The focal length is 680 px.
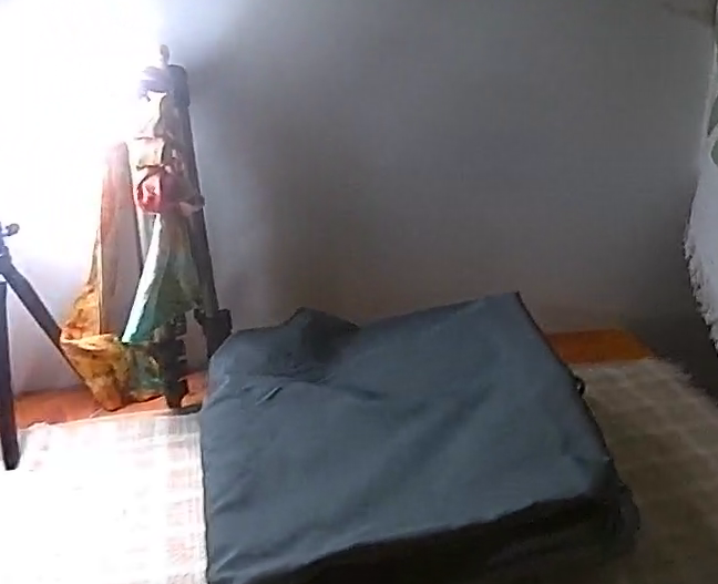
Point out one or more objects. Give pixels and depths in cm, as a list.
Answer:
- pants (407, 454): 38.3 cm

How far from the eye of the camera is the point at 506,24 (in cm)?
64.8

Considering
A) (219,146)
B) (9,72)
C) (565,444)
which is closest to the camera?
(565,444)

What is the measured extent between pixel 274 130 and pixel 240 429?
1.027 feet

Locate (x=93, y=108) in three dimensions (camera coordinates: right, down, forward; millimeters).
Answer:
(-207, -154, 504)

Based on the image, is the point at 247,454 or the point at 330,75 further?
the point at 330,75

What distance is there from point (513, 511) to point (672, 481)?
22.7cm

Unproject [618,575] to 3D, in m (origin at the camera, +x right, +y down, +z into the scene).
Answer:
(0.163, 0.169, 0.373)

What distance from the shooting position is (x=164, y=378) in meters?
0.584

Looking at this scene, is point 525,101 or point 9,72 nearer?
point 9,72

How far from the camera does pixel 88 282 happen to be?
1.979ft

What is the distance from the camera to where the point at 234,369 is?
501 millimetres

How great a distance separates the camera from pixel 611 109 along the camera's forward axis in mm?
707

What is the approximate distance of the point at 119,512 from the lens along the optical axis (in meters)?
0.441

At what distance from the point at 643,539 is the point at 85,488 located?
403mm

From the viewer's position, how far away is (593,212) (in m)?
0.744

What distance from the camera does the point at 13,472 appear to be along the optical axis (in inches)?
19.25

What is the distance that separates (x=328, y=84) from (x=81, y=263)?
28.1 centimetres
